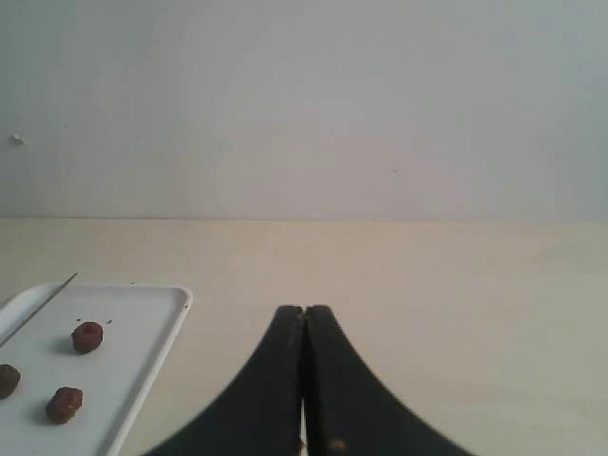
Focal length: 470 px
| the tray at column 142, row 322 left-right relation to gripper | left |
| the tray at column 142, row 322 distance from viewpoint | 18.7 inches |
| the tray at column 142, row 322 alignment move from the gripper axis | left by 6.2 inches / down by 7.9 inches |
